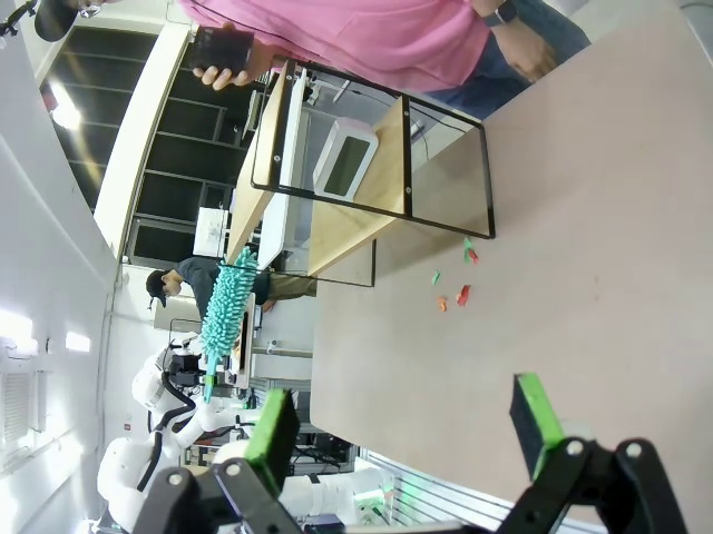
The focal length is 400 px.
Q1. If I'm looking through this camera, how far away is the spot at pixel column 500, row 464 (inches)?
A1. 18.8 in

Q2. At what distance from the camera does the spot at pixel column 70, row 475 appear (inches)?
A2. 110.9 in

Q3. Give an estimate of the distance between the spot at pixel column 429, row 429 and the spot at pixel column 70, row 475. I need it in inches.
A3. 158.1 in

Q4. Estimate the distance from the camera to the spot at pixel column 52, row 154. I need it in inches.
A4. 89.3 in

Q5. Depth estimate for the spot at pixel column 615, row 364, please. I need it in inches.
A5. 14.1 in

